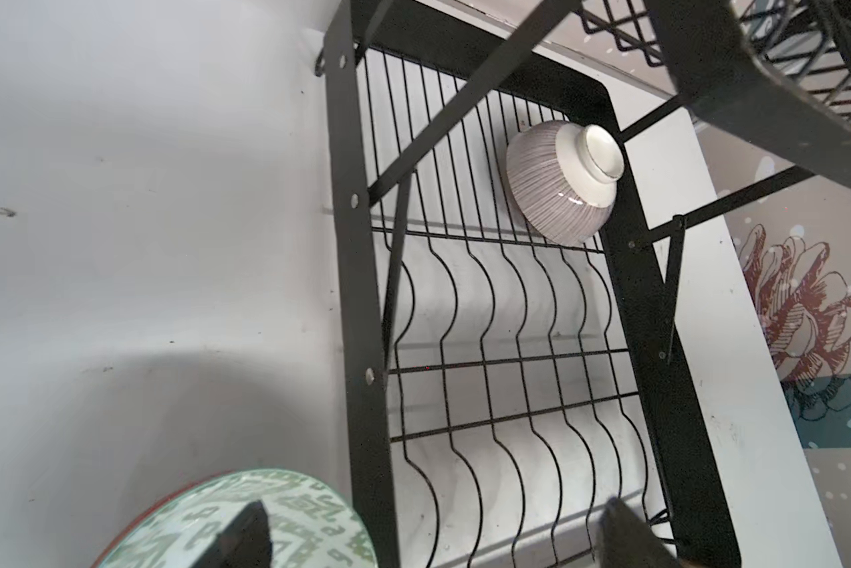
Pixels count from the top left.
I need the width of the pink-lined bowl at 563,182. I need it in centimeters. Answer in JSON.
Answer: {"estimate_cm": 9.6}
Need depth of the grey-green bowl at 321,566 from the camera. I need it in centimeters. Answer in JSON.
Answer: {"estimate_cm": 21.1}
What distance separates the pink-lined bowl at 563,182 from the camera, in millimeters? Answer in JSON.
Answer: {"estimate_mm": 368}
